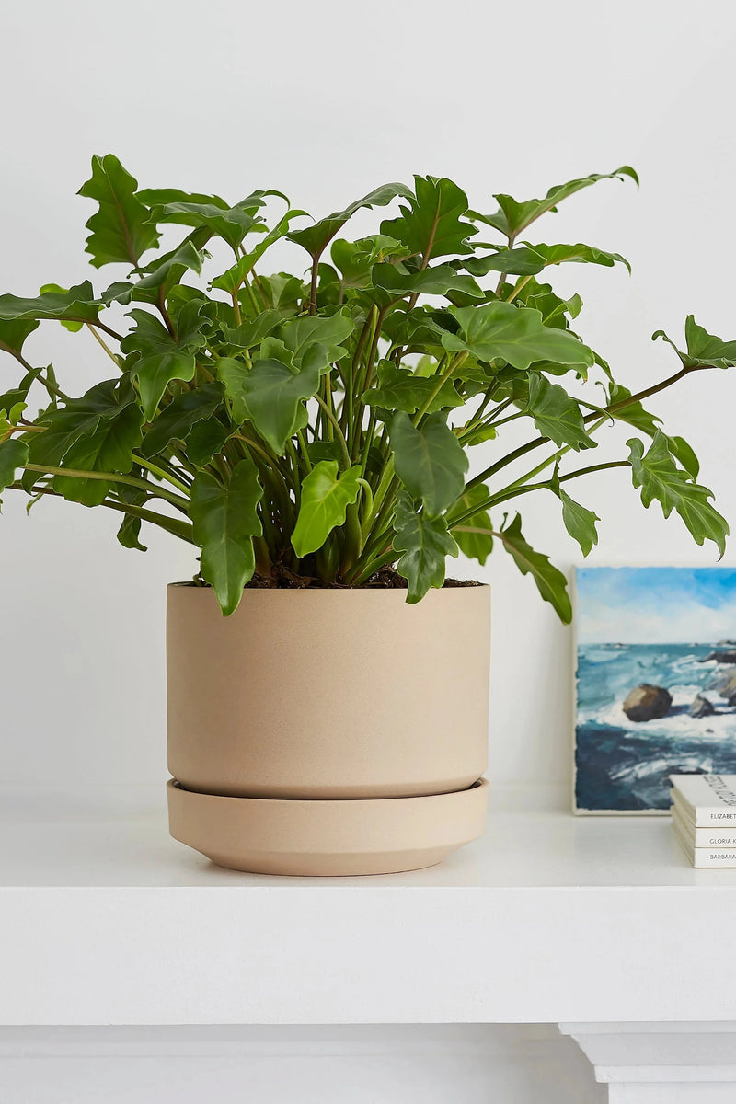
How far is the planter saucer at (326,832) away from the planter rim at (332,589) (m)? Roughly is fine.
About 0.2 metres.

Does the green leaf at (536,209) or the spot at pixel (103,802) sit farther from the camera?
The spot at pixel (103,802).

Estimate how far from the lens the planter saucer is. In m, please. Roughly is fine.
About 1.2 metres.

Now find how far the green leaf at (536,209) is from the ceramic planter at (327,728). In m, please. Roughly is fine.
About 0.4 metres.

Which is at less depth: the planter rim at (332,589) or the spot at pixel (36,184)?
The planter rim at (332,589).

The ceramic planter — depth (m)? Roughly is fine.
About 1.2 metres.

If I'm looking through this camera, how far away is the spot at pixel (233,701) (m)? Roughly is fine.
About 1.2 metres.

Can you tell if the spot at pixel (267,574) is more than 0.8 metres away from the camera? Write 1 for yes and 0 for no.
1

